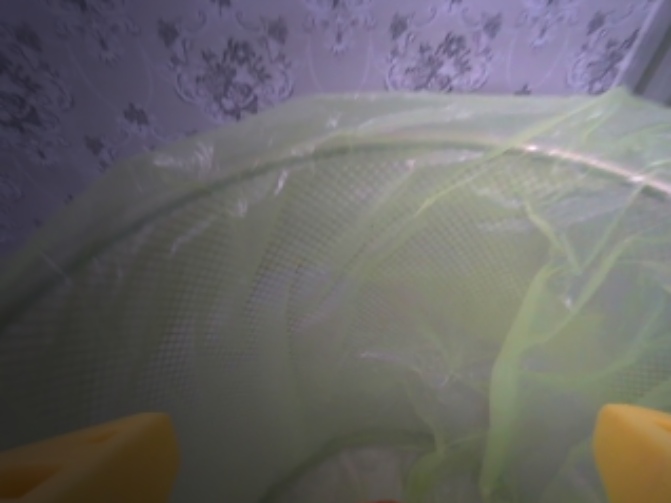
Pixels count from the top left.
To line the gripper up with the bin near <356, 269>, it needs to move 1 cm left.
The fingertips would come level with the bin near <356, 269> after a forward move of 9 cm.
